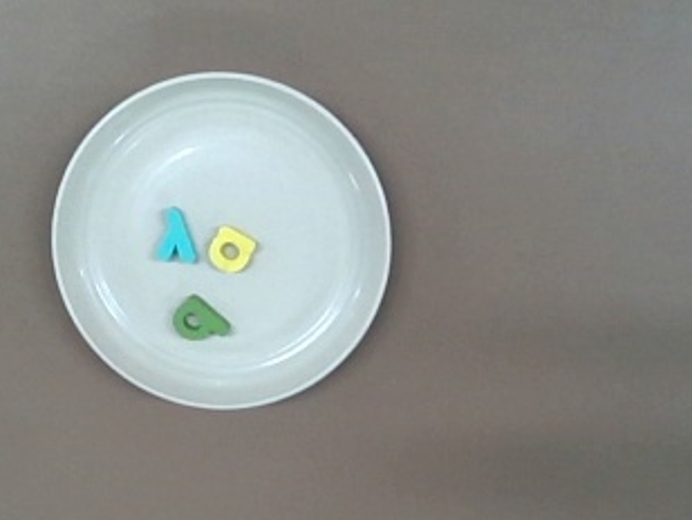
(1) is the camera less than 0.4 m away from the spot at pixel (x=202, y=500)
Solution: no
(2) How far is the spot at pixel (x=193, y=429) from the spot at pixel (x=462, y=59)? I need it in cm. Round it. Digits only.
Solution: 28
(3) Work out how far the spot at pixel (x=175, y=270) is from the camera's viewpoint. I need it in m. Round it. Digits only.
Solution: 0.53
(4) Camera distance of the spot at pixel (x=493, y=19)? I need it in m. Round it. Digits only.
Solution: 0.52
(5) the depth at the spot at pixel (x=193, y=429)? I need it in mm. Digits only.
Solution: 547
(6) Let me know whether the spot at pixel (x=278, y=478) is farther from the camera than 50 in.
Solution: no
